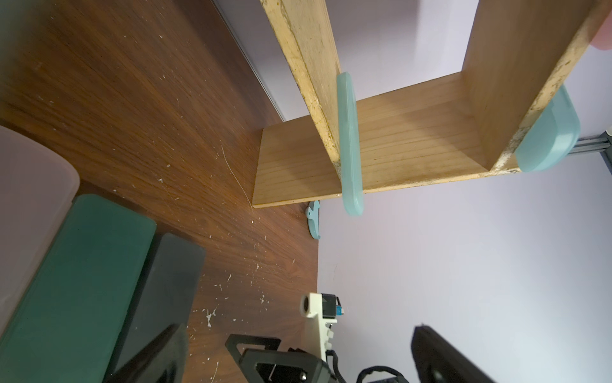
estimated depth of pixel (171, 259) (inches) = 10.1
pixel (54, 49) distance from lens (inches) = 7.8
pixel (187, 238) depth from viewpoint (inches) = 12.1
